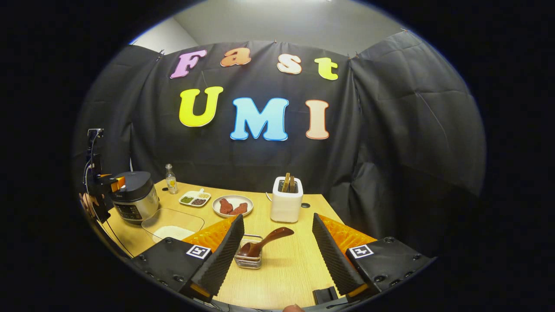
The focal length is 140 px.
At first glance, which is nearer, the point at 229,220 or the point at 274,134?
the point at 229,220

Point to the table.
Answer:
(295, 268)

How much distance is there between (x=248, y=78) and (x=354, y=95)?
0.790 metres

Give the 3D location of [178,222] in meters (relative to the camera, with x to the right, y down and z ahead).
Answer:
(-0.430, 0.307, 0.409)

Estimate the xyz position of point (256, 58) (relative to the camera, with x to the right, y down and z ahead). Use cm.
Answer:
(-16.4, -85.7, 75.7)

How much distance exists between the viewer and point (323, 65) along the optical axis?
2.713 feet

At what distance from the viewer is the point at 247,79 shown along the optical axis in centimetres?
78.1

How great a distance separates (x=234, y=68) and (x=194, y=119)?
0.509m

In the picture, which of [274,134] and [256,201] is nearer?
[256,201]

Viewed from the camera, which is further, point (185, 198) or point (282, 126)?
point (282, 126)

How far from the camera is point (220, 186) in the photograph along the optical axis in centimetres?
88.0

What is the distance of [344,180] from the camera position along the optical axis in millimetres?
865

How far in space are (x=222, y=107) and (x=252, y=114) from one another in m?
0.217

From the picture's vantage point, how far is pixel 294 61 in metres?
0.798

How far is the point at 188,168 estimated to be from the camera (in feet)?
2.703

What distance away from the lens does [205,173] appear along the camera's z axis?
2.792ft

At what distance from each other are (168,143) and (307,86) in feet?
3.624

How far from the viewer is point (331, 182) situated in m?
0.918
